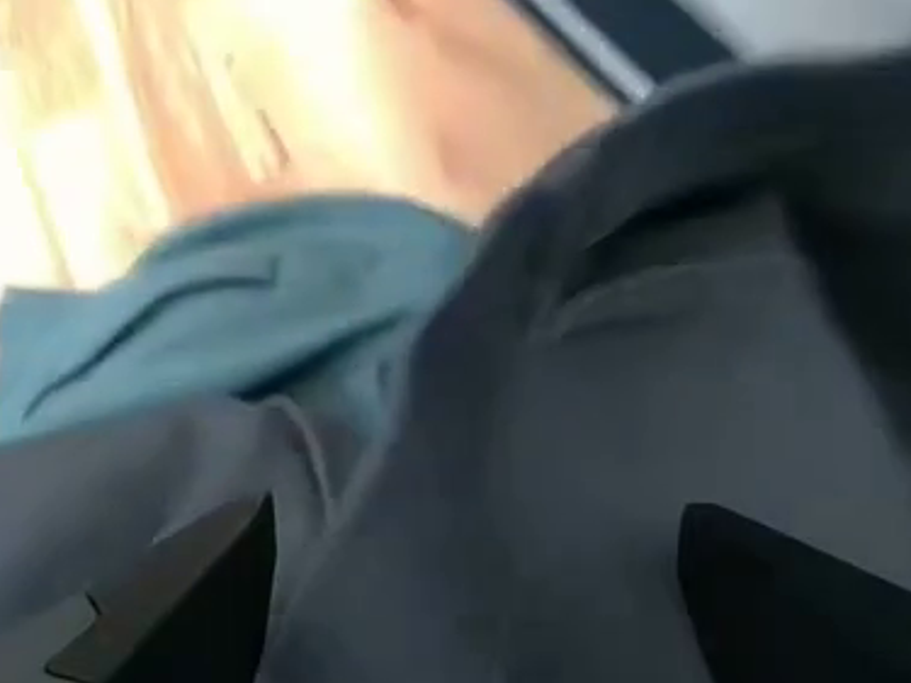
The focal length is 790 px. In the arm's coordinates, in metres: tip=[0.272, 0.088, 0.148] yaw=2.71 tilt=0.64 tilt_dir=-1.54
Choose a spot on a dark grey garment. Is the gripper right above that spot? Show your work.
Dark grey garment: pixel (812, 314)
Going straight down, the gripper lands at: (592, 545)
Error right in the picture ≈ 0.051 m
Error up in the picture ≈ 0.040 m
Picture right, in the arm's axes = (cos(yaw), sin(yaw)) = (cos(2.71), sin(2.71)) = (-0.908, 0.418)
Picture up, in the arm's axes = (-sin(yaw), cos(yaw)) = (-0.418, -0.908)
Move = error right · picture right + error up · picture up = 0.051 · (-0.908, 0.418) + 0.040 · (-0.418, -0.908) = (-0.063, -0.015) m
Goal = tip + move = (0.272, 0.088) + (-0.063, -0.015) = (0.209, 0.073) m
Length of the move = √((-0.063)² + (-0.015)²) = 0.065 m
Lined up (within 0.02 m)? 0.065 ≥ 0.02, so no
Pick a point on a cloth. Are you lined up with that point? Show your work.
Cloth: pixel (273, 302)
Going straight down, the gripper lands at: (592, 545)
Error right in the picture ≈ -0.074 m
Error up in the picture ≈ 0.064 m
Picture right, in the arm's axes = (cos(yaw), sin(yaw)) = (cos(2.71), sin(2.71)) = (-0.908, 0.418)
Picture up, in the arm's axes = (-sin(yaw), cos(yaw)) = (-0.418, -0.908)
Move = error right · picture right + error up · picture up = -0.074 · (-0.908, 0.418) + 0.064 · (-0.418, -0.908) = (0.040, -0.089) m
Goal = tip + move = (0.272, 0.088) + (0.040, -0.089) = (0.312, -0.001) m
Length of the move = √(0.040² + (-0.089)²) = 0.098 m
Lined up (within 0.02 m)? 0.098 ≥ 0.02, so no
